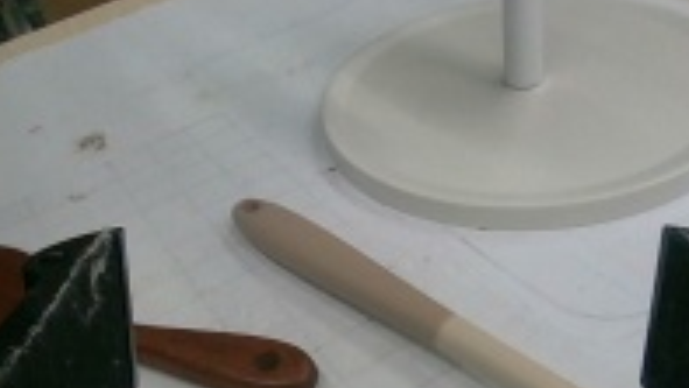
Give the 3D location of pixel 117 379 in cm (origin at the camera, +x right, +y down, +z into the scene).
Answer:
(-3.0, 2.4, 9.6)

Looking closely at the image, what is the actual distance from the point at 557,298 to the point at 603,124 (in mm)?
105

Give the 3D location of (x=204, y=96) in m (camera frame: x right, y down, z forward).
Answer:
(-0.086, -0.059, 0.468)

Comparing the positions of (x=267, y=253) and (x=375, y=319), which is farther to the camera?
(x=267, y=253)

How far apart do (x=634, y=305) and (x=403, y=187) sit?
0.110 metres

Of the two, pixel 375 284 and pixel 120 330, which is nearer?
pixel 120 330

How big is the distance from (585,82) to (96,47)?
35.6cm

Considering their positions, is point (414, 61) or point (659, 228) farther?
point (414, 61)

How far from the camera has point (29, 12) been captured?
231.2 cm

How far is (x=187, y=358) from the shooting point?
0.897 feet

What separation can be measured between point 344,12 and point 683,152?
0.898 ft

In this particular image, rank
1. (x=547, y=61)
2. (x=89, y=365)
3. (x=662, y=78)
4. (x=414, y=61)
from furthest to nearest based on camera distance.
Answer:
(x=414, y=61), (x=547, y=61), (x=662, y=78), (x=89, y=365)

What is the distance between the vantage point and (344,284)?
29.3 cm

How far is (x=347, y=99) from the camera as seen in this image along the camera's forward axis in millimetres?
411

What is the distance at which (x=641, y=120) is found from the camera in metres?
0.351

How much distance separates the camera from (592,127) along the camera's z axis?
35.3cm

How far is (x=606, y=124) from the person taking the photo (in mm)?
354

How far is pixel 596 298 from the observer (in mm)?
283

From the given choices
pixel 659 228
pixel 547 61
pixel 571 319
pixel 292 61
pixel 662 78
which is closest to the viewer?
pixel 571 319

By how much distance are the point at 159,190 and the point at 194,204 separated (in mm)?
28

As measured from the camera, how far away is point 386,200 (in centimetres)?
34.7

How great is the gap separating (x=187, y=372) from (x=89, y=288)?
0.635 ft

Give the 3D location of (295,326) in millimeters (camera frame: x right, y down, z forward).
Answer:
(-19, 52, 296)
